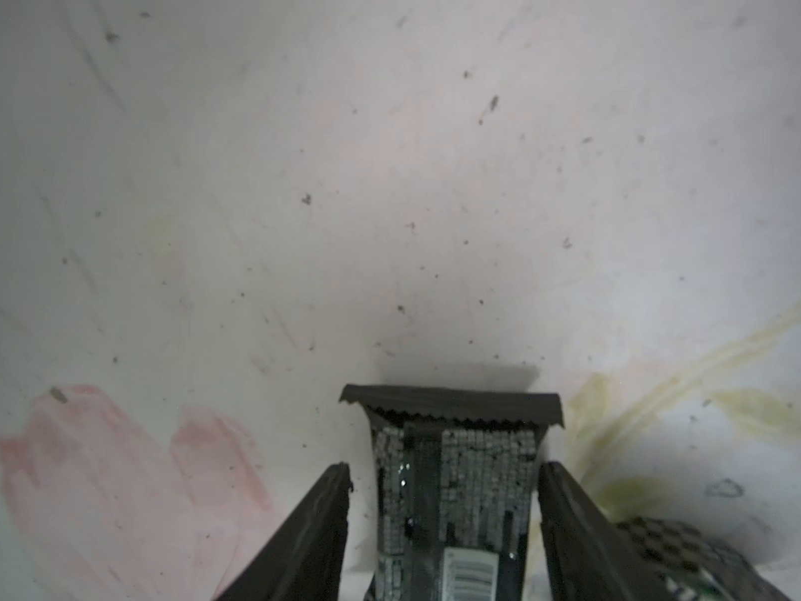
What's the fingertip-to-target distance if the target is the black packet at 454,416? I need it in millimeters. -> Roughly 27 millimeters.
